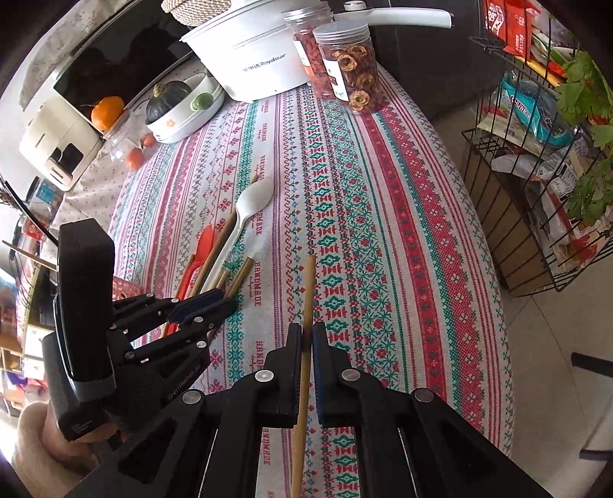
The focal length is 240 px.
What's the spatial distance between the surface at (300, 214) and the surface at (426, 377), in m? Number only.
0.173
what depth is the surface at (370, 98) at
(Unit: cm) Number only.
21.5
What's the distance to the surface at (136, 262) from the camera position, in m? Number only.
0.286
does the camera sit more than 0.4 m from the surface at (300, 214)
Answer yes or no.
No
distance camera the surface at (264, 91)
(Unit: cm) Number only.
27.8
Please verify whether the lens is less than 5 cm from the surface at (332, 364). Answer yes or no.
No
